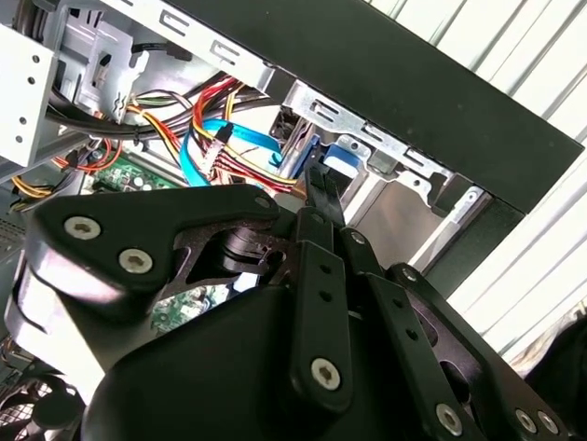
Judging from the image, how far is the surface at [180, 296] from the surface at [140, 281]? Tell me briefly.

35.0 cm

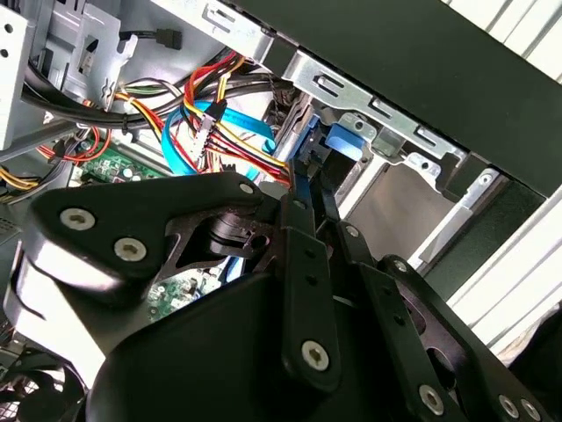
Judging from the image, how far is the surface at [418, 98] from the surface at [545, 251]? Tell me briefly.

32.4 cm

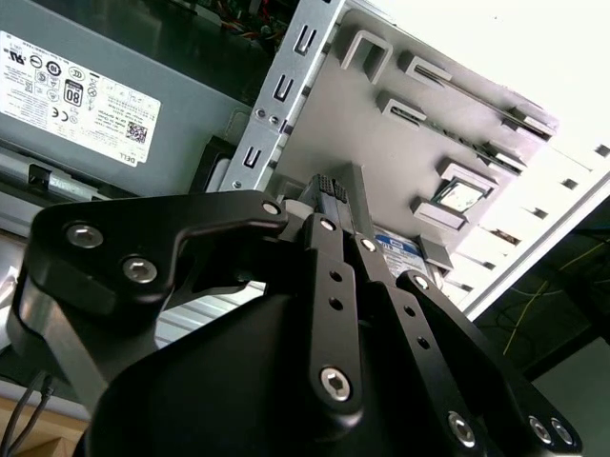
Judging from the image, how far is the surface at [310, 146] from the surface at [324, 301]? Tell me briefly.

29.4 cm

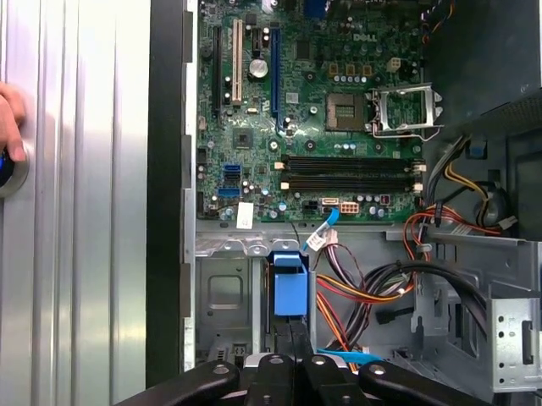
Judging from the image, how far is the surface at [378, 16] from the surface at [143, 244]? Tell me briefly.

35.9 cm

